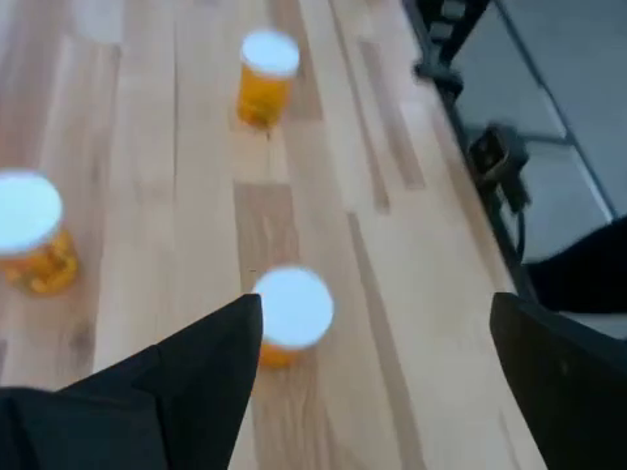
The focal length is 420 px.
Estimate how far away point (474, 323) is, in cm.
34.0
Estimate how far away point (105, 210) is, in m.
0.289
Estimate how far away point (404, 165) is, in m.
0.404
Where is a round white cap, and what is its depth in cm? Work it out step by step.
Location: (268, 46)
Edges: (241, 46), (300, 59)
Apparent size = sqrt((300 - 241)**2 + (59 - 46)**2) = 60 px
Actual size ~ 4.5 cm
Distance from the camera = focal length * actual size / apparent size = 420 * 4.5 / 60 = 31.5 cm
